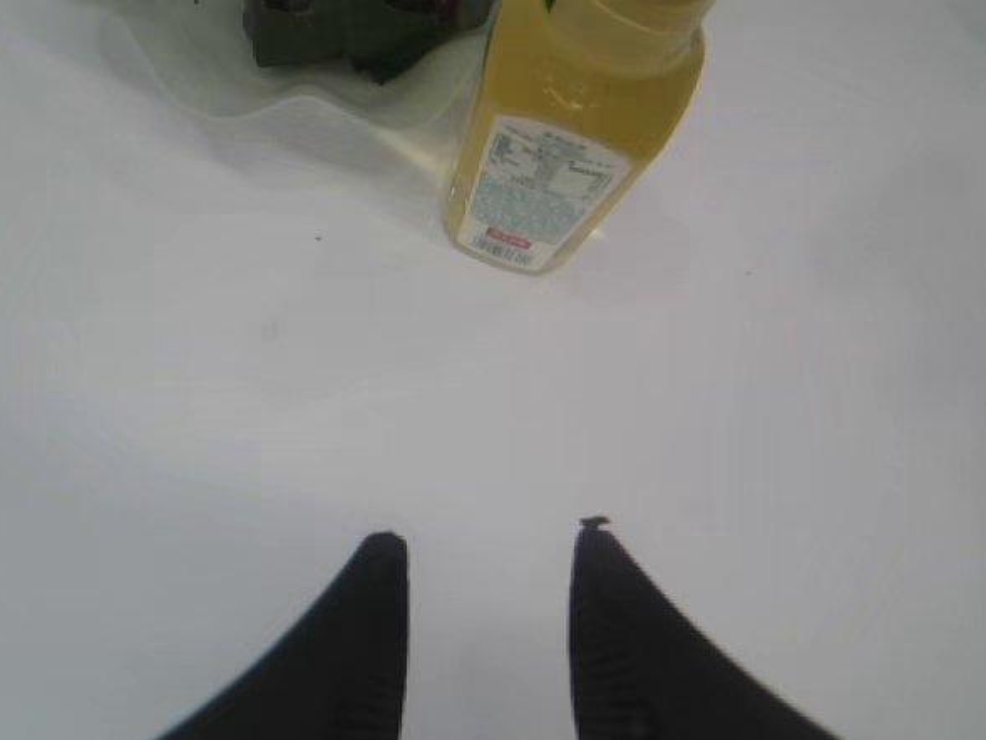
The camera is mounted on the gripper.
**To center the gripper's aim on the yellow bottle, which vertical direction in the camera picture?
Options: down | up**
up

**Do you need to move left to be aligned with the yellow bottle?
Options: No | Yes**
No

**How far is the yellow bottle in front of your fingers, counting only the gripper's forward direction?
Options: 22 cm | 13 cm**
13 cm

